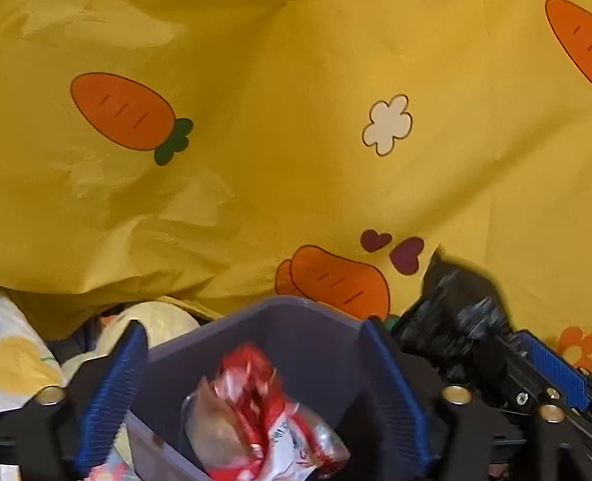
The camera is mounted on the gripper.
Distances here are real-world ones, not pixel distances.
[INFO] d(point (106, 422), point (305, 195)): 0.390 m.
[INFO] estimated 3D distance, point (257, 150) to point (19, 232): 0.315 m.
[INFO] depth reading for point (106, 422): 0.075 m.
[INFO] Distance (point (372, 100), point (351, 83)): 0.034 m.
